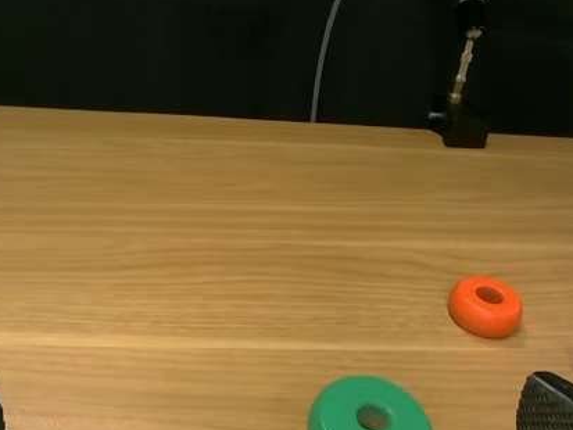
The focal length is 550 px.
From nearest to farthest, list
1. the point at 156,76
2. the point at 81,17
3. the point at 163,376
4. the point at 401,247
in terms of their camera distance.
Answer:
the point at 163,376 < the point at 401,247 < the point at 81,17 < the point at 156,76

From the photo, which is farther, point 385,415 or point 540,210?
point 540,210

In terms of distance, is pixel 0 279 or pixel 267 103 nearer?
pixel 0 279

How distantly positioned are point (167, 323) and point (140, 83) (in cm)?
44.7

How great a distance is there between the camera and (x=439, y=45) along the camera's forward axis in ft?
2.277

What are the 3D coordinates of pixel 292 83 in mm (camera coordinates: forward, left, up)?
(702, -6, 169)

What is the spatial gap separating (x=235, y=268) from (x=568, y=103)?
59.6 cm

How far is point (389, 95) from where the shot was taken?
2.366 feet

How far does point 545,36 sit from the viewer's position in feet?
2.312

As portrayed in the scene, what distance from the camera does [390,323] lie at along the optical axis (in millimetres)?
339

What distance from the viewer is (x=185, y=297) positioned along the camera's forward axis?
0.338 m

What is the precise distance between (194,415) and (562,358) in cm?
21.9

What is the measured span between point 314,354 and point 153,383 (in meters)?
0.091

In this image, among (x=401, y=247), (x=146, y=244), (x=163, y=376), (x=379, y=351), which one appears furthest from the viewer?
(x=401, y=247)

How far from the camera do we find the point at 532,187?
534 millimetres

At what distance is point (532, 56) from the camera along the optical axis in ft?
2.349

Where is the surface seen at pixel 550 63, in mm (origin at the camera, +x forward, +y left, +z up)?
(723, -342, 198)

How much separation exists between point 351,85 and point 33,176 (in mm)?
419

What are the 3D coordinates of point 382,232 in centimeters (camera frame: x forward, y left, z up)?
(43.2, -7.4, -1.4)

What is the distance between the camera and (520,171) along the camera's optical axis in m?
0.565

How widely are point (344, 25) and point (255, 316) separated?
0.458m

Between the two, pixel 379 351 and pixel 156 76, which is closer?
pixel 379 351

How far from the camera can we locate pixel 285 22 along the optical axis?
0.661 metres
